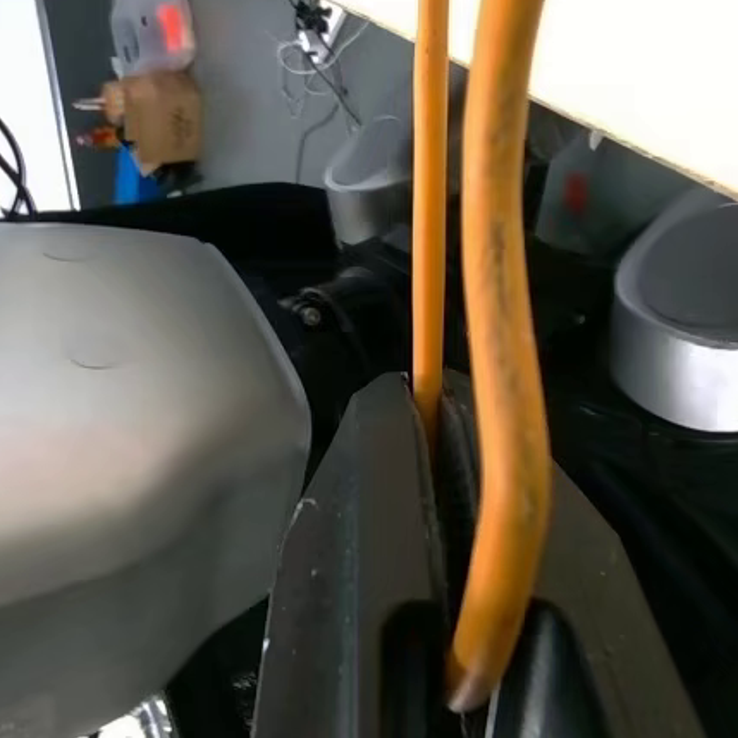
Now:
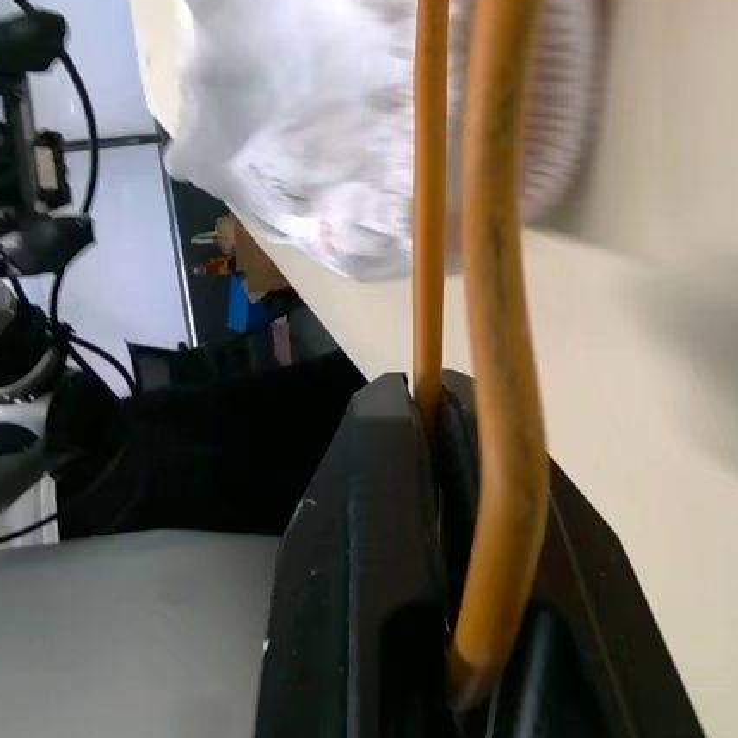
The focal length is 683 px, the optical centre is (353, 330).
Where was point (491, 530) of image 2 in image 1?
on the gripper
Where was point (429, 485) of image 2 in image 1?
on the gripper
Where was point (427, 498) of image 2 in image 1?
on the gripper
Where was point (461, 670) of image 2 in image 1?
on the gripper
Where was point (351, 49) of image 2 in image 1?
out of view
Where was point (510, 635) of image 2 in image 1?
on the gripper
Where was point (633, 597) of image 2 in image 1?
on the gripper
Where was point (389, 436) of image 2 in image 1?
on the gripper
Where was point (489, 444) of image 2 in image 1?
on the gripper
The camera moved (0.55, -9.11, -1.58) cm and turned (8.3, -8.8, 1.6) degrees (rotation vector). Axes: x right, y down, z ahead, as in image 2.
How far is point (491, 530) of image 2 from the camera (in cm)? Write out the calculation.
In image 1: it moves with the camera, so can't triangulate
Depth by eye ≈ 5.9 cm
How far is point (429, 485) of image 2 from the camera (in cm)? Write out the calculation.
In image 1: it moves with the camera, so can't triangulate
Depth by eye ≈ 6.8 cm
